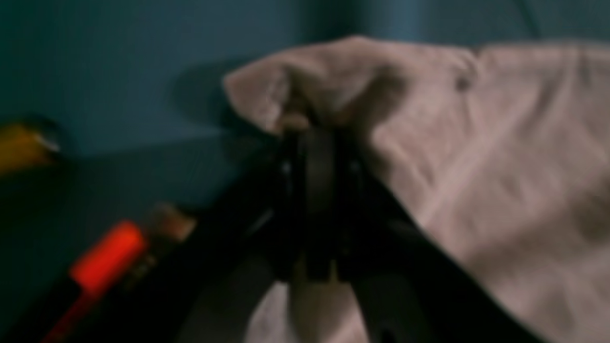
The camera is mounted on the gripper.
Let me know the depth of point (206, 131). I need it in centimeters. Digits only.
11.3
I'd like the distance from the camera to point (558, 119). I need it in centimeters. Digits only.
12.8
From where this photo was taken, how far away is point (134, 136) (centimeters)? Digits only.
11.0
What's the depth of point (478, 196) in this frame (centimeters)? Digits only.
12.9
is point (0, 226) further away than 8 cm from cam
yes
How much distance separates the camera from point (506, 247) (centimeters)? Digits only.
13.3
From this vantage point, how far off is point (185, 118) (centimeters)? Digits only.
11.1
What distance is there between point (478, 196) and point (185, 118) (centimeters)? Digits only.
10.4
